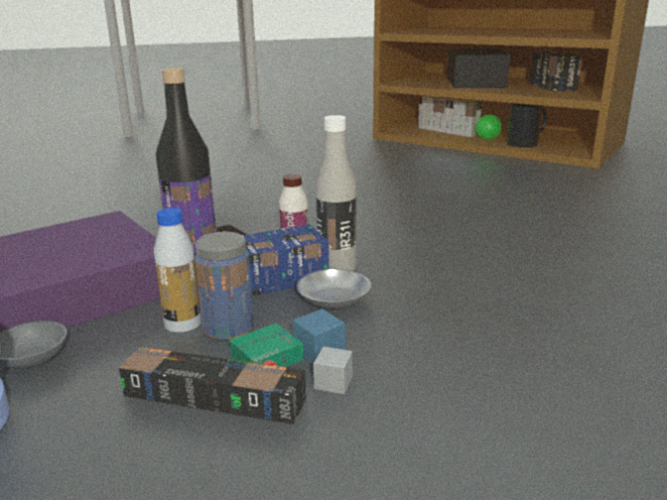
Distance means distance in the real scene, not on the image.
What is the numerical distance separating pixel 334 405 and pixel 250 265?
0.28 metres

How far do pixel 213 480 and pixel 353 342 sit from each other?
0.866ft

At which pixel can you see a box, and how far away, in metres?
(214, 384), 0.626 metres

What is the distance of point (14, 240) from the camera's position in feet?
2.99

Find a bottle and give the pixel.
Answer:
(176,273)

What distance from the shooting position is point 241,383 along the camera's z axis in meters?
0.62

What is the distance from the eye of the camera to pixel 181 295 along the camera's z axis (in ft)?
2.53

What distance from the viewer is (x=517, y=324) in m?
0.80

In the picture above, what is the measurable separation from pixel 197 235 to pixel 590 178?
90.5 centimetres

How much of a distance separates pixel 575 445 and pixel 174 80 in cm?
66.1

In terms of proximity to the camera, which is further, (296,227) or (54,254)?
(296,227)

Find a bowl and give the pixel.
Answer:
(333, 288)

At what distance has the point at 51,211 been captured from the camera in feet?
4.02

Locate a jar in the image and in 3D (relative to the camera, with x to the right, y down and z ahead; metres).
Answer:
[224,285], at (-0.129, 0.042, 0.732)

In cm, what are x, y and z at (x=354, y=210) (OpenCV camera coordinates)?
(3.1, -5.8, 91.9)

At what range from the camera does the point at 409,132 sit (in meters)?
1.74

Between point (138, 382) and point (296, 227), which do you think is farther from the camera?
point (296, 227)

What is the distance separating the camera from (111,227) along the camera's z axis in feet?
3.13

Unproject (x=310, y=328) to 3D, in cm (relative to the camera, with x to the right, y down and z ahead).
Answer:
(-2.7, 9.0, 70.7)

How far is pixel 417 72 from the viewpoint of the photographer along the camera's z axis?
1.86 m
